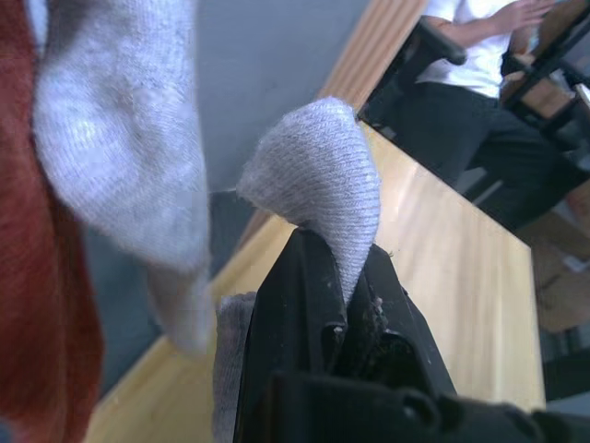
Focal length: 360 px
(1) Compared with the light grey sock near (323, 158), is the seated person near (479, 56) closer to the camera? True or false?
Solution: false
